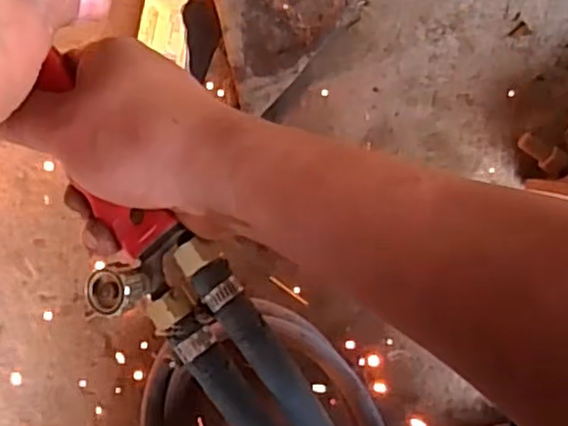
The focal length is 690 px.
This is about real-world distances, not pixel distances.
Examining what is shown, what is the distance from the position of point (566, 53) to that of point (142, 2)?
0.376 metres

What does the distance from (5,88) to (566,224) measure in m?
0.209

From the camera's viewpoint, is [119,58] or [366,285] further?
[119,58]

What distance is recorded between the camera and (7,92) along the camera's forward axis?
0.267m

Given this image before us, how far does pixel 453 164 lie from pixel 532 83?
9.9cm

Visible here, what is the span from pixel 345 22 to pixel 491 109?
5.86 inches

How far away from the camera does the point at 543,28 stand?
0.589m

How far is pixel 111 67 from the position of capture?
0.298 metres

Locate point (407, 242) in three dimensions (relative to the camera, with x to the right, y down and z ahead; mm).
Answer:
(44, 10, 245)

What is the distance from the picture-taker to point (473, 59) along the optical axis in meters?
0.595

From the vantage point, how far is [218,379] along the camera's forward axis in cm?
32.1

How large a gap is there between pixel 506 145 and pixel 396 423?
261 mm

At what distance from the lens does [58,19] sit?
0.994 feet

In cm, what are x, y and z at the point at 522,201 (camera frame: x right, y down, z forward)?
(8.2, -0.4, 23.6)

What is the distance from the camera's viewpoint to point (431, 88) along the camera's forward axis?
23.54 inches

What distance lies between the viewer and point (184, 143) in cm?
27.4

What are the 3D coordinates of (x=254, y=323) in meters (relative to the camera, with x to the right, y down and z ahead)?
(-0.013, 0.049, 0.315)

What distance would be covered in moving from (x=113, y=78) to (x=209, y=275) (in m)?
0.097

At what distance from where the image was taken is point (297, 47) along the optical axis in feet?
1.940

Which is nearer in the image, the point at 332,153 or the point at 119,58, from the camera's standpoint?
the point at 332,153
